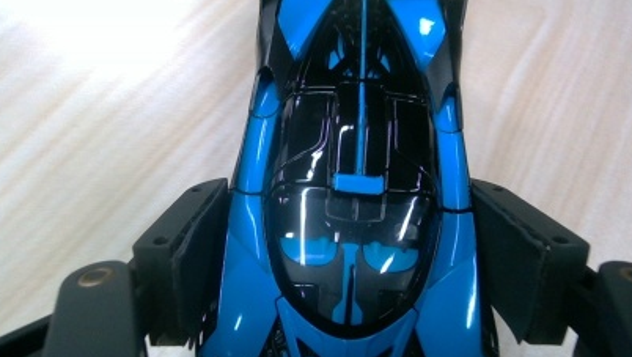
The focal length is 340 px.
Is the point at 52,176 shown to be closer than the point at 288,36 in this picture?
No

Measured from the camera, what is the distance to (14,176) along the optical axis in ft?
0.39

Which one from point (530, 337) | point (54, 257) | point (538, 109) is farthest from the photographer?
point (538, 109)

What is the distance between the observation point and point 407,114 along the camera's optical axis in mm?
79

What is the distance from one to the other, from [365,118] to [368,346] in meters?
0.05

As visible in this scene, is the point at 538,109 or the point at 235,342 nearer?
the point at 235,342

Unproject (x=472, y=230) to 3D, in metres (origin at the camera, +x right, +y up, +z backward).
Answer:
(0.035, -0.012, -0.077)

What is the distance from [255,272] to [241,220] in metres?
0.01

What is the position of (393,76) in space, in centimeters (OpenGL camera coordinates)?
(1.8, 2.4, -8.1)

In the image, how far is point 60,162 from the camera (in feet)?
0.40

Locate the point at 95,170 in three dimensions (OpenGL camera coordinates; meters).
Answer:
(-0.079, 0.003, -0.120)

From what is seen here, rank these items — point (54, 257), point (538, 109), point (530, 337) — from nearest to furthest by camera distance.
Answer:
1. point (530, 337)
2. point (54, 257)
3. point (538, 109)

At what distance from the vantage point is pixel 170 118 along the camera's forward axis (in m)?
0.13

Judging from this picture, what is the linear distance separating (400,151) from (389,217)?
0.01 m

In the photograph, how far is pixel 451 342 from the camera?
0.223ft

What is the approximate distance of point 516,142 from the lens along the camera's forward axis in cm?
12.7

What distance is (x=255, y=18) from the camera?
0.15 m

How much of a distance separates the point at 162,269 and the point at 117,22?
132mm

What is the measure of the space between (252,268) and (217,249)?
0.040 feet

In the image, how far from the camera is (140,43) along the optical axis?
141 mm

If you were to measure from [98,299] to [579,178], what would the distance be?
146 mm

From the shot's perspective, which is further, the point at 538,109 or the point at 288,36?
the point at 538,109

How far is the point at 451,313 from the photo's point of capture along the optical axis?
70 mm
